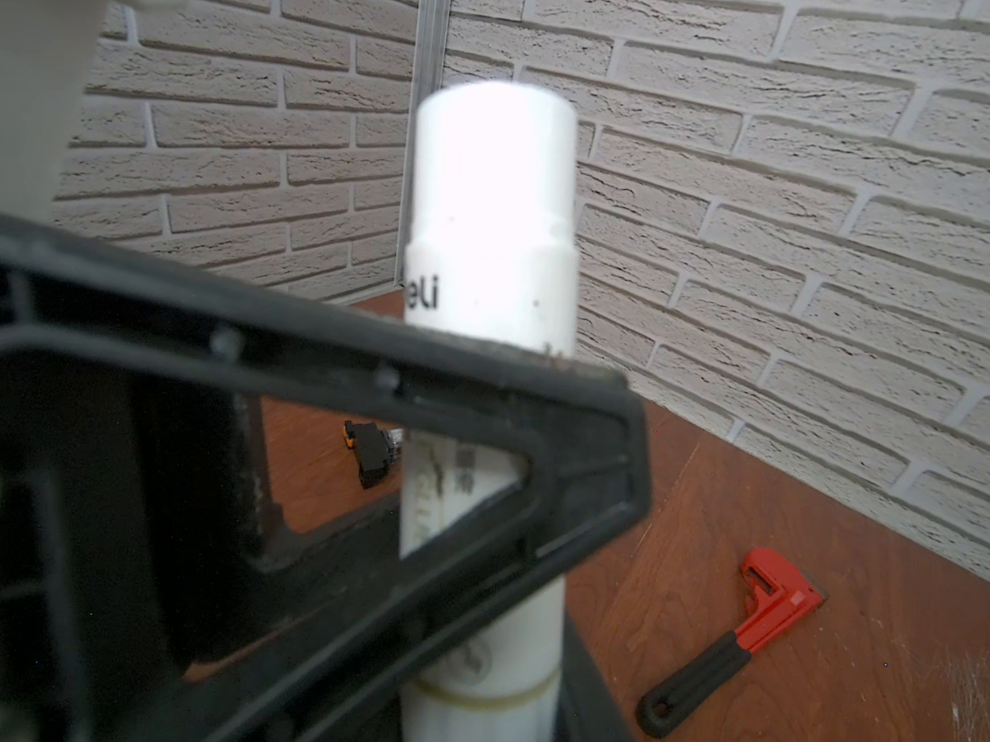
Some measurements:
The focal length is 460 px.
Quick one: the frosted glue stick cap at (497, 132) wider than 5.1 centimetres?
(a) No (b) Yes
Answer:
a
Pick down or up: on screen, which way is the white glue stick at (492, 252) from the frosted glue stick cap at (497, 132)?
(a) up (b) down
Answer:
b
